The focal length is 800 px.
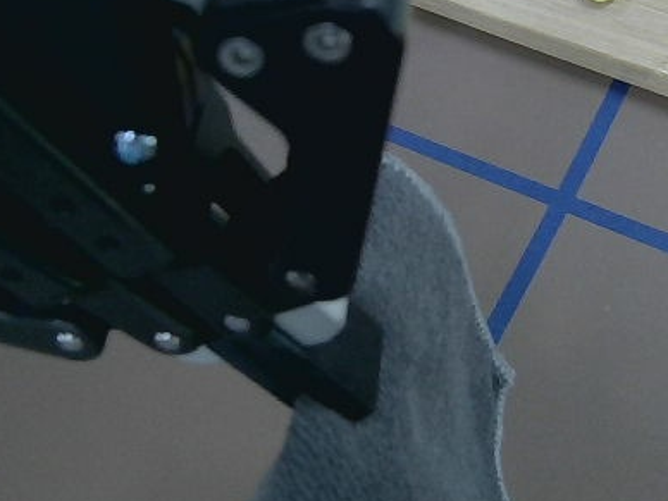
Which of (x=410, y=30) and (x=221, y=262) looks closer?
(x=221, y=262)

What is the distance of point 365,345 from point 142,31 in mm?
95

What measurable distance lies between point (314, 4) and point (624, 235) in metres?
0.339

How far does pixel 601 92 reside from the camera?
1.403 ft

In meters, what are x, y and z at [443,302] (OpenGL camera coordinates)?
(0.028, -0.013, -0.203)

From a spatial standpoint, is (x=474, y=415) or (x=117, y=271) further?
(x=474, y=415)

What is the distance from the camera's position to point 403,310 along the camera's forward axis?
7.57 inches

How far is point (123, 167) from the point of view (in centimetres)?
11.2

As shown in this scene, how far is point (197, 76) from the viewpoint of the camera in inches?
4.40

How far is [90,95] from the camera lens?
0.101 metres

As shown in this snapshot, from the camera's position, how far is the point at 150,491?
15.55 inches

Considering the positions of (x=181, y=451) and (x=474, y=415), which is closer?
(x=474, y=415)

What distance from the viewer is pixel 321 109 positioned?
97 millimetres

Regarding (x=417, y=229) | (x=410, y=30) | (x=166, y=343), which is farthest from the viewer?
(x=410, y=30)

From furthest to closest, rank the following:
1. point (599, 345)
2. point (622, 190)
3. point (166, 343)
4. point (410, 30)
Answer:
point (410, 30)
point (622, 190)
point (599, 345)
point (166, 343)

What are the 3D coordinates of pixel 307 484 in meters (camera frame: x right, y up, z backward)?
(-0.005, -0.048, -0.168)

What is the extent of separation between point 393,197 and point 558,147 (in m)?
0.250

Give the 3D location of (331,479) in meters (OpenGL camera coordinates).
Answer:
(0.000, -0.047, -0.169)

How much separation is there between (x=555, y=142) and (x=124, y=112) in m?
0.352

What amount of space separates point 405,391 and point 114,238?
0.087 meters

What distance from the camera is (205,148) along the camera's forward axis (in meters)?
0.125

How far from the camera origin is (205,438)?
15.72 inches

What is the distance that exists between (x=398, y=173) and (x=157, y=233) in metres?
0.091
